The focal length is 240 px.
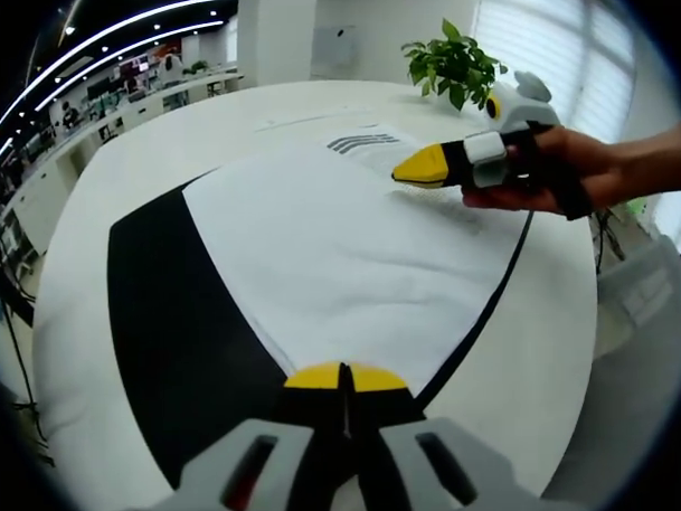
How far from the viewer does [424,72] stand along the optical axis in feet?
2.038

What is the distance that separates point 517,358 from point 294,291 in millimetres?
172

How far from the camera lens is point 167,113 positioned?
566 mm

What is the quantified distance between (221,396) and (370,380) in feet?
0.280

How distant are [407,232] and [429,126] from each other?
420 mm

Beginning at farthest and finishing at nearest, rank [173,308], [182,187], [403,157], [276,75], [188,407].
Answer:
[276,75]
[403,157]
[182,187]
[173,308]
[188,407]

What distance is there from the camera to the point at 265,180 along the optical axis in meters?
0.237

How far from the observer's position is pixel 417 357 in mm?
125

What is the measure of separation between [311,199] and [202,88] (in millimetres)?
5058

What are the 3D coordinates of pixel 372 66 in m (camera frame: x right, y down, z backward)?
(0.393, -2.348, -2.215)

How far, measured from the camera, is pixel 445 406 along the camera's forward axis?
10.9 cm

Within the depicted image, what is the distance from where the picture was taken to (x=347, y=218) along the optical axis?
0.200 m

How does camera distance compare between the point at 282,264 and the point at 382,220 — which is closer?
the point at 282,264

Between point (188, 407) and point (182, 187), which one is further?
point (182, 187)

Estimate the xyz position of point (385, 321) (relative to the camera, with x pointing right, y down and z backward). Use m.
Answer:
(0.028, 0.041, -0.140)

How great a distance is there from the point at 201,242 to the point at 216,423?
14.4 centimetres

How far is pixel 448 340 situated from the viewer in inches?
5.16

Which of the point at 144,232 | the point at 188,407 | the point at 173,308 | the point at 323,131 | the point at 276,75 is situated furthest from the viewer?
the point at 276,75

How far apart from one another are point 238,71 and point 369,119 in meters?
2.900

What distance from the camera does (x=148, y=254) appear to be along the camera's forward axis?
163 millimetres

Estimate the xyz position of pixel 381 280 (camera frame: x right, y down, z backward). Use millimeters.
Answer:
(28, 17, -160)

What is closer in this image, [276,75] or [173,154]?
[173,154]

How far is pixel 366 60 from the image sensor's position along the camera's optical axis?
87.10 inches
